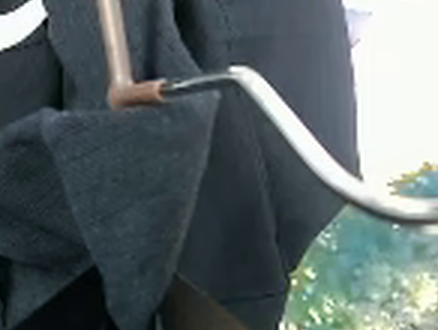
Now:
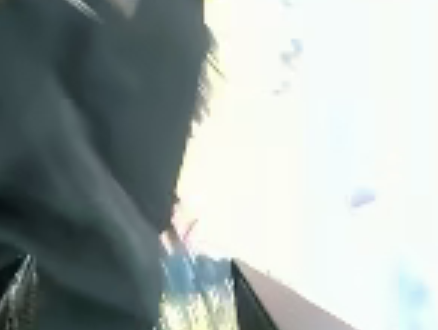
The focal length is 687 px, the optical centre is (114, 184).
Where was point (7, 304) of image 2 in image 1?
on the gripper
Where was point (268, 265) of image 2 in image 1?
out of view
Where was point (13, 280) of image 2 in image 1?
on the gripper
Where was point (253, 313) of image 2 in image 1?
on the gripper
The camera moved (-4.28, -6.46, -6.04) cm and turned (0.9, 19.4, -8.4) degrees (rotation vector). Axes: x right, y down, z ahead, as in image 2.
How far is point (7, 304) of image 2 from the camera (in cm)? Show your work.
In image 1: it moves with the camera, so can't triangulate
Depth by eye ≈ 16.5 cm
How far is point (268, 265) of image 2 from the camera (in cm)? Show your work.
In image 1: out of view, so can't triangulate
Depth by eye ≈ 49.2 cm
